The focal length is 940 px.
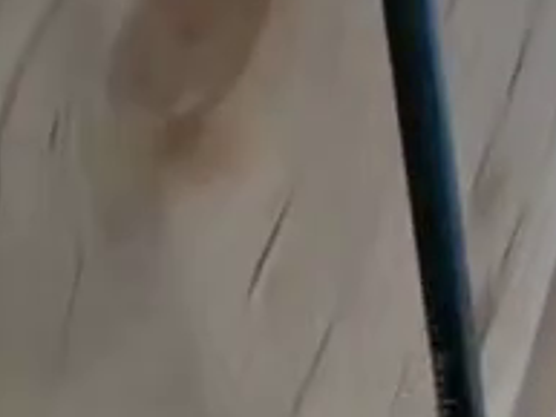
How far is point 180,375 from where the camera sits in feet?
0.41

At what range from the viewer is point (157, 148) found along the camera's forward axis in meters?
0.13

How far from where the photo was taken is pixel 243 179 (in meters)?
0.13

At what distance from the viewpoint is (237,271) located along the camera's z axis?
129 millimetres

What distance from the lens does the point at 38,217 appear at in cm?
12.1

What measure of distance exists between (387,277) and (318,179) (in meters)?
0.02

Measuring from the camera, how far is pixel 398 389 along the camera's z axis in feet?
0.44

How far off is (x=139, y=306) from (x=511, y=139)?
6.4cm

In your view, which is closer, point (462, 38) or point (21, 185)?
point (21, 185)

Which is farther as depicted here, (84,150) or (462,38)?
(462,38)

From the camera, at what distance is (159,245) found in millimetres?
126

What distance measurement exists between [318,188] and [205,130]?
1.8 cm

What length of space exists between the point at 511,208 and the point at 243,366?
0.164ft

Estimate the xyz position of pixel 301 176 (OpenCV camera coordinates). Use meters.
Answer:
(0.004, -0.004, 0.134)

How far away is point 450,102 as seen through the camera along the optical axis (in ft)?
0.47

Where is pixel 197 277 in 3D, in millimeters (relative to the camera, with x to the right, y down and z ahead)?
(-10, 9, 127)
